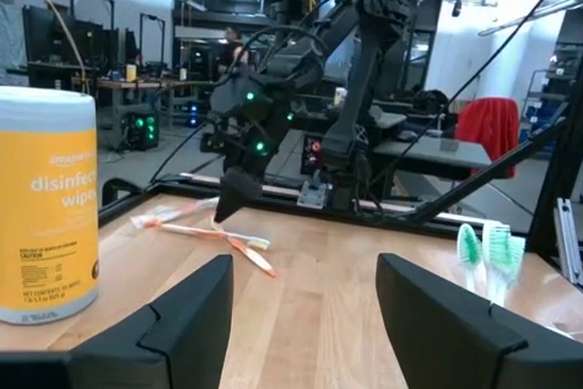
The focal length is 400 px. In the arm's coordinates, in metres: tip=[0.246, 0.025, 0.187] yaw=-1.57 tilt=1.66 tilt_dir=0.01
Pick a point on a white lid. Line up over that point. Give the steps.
White lid: pixel (5, 103)
Going straight down, the gripper lands: below the picture
Error right in the picture: about -0.221 m
Error up in the picture: about 0.221 m
Picture right, in the arm's axes = (cos(yaw), sin(yaw)) = (cos(-1.57), sin(-1.57)) = (0.001, -1.000)
Picture up, in the arm's axes = (-sin(yaw), cos(yaw)) = (1.000, 0.001)
Move = error right * picture right + error up * picture up = -0.221 * (0.001, -1.000) + 0.221 * (1.000, 0.001) = (0.221, 0.221) m
Target = tip + move = (0.246, 0.025) + (0.221, 0.221) = (0.467, 0.246) m
Distance to move = sqrt(0.221^2 + 0.221^2) = 0.313 m
Already lined up (within 0.02 m)? 0.313 >= 0.02, so no
